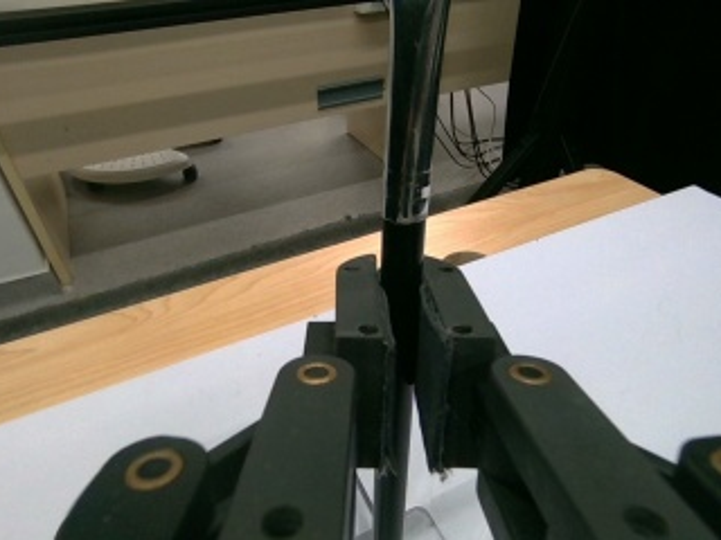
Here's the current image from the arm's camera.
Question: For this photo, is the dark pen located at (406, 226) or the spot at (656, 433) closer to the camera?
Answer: That would be the dark pen located at (406, 226).

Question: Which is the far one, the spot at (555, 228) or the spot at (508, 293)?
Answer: The spot at (555, 228) is further away.

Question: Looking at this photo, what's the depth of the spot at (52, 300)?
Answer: That's 1286 millimetres.

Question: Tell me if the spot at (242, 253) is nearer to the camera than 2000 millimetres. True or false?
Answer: true

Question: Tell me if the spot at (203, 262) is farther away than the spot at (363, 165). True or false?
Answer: false

